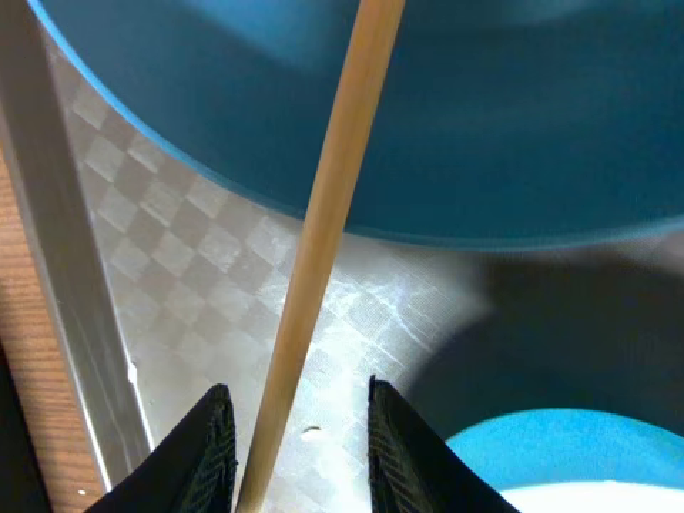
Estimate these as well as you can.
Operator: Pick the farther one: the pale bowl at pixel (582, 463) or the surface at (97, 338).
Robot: The surface at (97, 338).
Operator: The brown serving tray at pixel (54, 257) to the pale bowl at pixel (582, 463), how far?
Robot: Approximately 0.163 m.
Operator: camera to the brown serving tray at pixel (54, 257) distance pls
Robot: Approximately 0.151 m.
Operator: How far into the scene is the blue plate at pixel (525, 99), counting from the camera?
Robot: Approximately 0.110 m.
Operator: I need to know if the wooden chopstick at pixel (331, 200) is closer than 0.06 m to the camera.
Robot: No.
